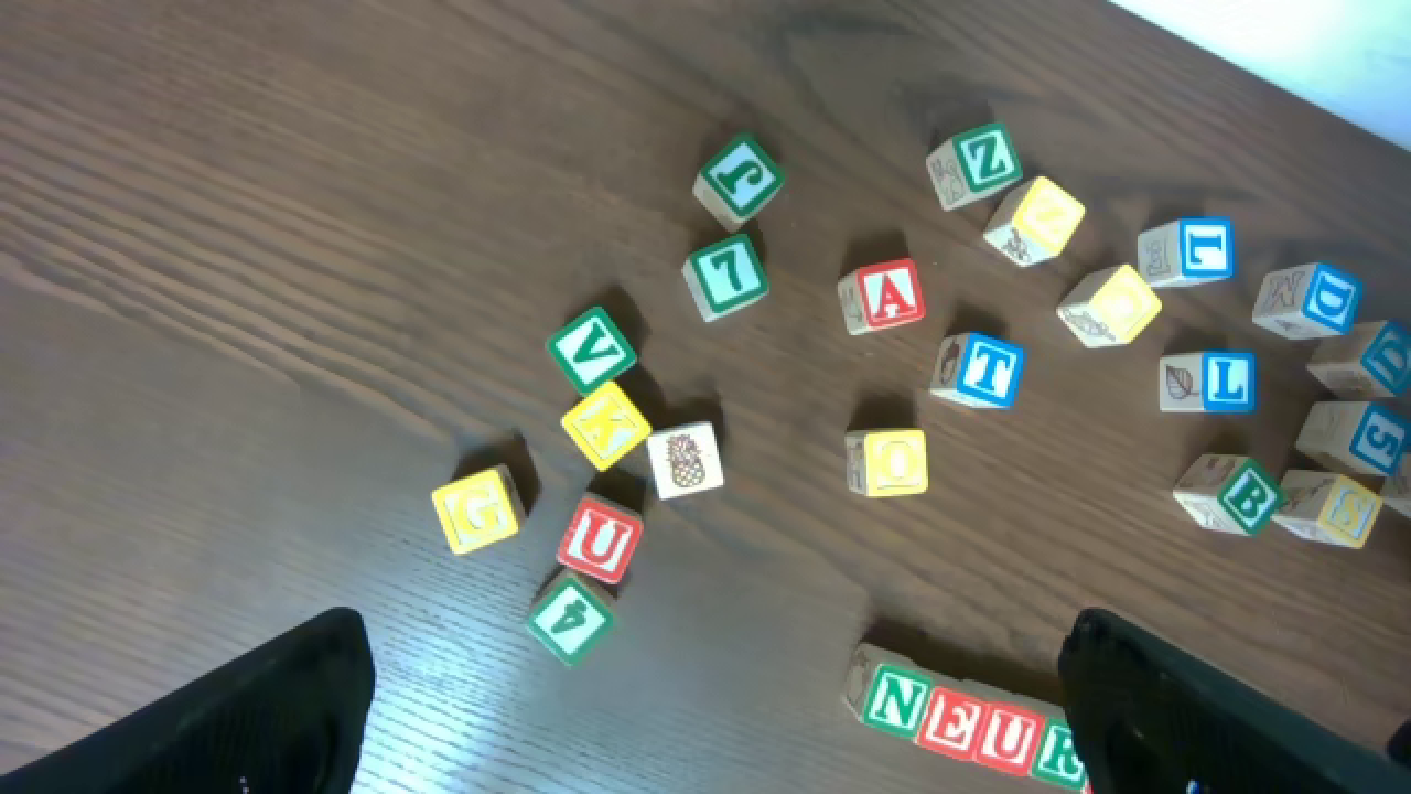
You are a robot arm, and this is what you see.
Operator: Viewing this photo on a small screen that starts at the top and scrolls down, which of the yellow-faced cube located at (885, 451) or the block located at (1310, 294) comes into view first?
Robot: the block
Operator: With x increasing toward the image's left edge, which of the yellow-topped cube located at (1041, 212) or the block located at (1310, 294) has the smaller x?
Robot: the block
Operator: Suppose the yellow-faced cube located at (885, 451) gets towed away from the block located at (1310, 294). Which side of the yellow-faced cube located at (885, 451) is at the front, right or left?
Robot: left
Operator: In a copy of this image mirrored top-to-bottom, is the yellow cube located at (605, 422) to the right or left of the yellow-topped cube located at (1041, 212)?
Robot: left
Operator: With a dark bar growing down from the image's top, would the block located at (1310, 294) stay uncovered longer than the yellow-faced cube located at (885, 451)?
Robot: no
